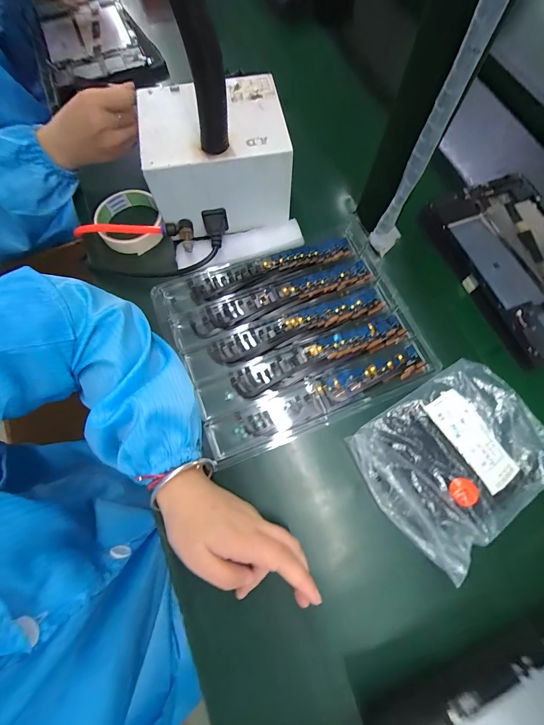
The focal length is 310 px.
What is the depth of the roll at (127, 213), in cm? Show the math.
Opposite edges: (93, 221), (163, 222)
Physical span ≈ 9.0 cm
Apparent span = √((163 − 93)² + (222 − 221)²) = 70 px
Distance = focal length × physical span ÷ apparent span = 310 × 9.0 ÷ 70 = 39.9 cm
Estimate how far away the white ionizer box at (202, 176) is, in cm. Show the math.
Opposite edges: (228, 78), (229, 233)
Physical span ≈ 18.4 cm
Apparent span = √((229 − 228)² + (233 − 78)²) = 155 px
Distance = focal length × physical span ÷ apparent span = 310 × 18.4 ÷ 155 = 36.8 cm
